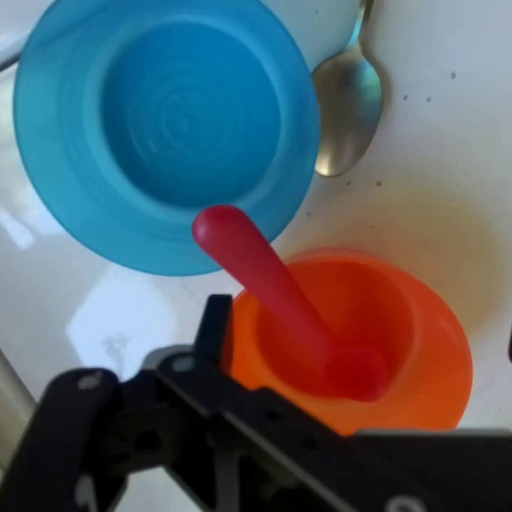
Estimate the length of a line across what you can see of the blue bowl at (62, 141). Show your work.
True span: about 12.0 cm
Opposite edges: (16, 138), (318, 138)
Span in pixels = 318 - 16 = 302 px
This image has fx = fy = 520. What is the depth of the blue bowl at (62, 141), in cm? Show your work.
Depth = focal length * true span / span in pixels = 520 * 12.0 / 302 = 20.7 cm
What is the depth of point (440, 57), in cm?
22.2
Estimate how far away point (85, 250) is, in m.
0.273
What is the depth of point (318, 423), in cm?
8.9
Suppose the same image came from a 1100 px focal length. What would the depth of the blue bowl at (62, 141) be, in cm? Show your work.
Depth = focal length * true span / span in pixels = 1100 * 12.0 / 302 = 43.7 cm
